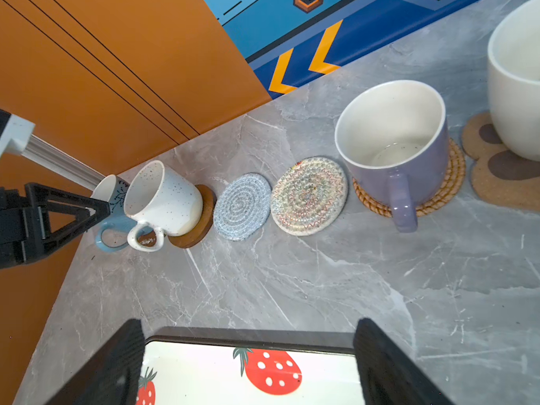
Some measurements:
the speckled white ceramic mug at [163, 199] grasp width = 114 mm
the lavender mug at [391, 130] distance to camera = 275 mm
